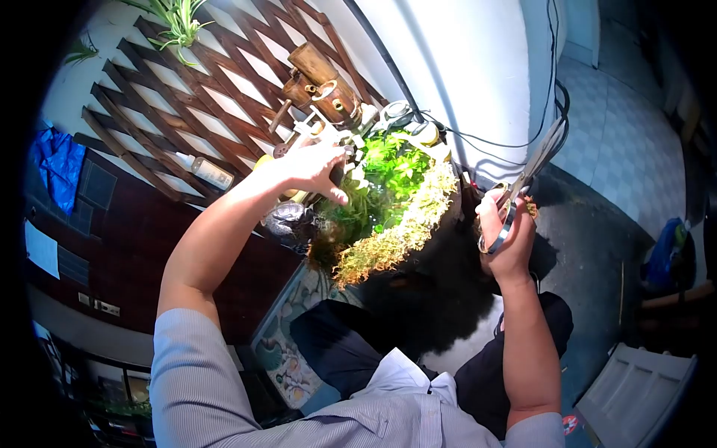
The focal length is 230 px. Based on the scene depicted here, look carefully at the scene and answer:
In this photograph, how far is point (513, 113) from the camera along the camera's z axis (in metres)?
0.39

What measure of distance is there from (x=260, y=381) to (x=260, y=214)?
4.369 ft

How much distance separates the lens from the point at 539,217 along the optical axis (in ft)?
2.33

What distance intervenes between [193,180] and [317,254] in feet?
1.23

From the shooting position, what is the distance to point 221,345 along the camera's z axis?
0.609 feet

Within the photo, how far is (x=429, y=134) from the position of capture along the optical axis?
17.14 inches

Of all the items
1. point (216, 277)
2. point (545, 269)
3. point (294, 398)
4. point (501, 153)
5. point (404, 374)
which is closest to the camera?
point (216, 277)

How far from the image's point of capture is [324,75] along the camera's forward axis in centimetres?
43.7

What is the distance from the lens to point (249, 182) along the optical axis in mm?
272

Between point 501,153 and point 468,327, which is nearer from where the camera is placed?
point 501,153

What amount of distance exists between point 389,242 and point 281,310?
3.500 ft

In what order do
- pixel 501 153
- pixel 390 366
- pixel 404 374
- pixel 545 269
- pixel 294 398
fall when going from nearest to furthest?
pixel 404 374, pixel 390 366, pixel 501 153, pixel 545 269, pixel 294 398

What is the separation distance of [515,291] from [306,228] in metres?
0.43

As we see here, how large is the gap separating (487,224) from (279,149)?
1.671 ft

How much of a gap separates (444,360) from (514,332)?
60.6 centimetres

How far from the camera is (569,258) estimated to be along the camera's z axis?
0.60 meters

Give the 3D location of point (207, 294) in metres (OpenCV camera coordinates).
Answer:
(-0.216, 0.086, 0.236)

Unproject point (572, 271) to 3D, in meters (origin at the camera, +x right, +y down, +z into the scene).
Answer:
(0.717, 0.153, 0.579)

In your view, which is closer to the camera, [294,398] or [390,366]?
[390,366]

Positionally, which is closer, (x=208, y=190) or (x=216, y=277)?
(x=216, y=277)

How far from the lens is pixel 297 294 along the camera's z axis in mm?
1164

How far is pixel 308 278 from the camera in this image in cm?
115.7

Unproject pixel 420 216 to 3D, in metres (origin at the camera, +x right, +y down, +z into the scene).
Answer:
(0.082, -0.021, 0.386)
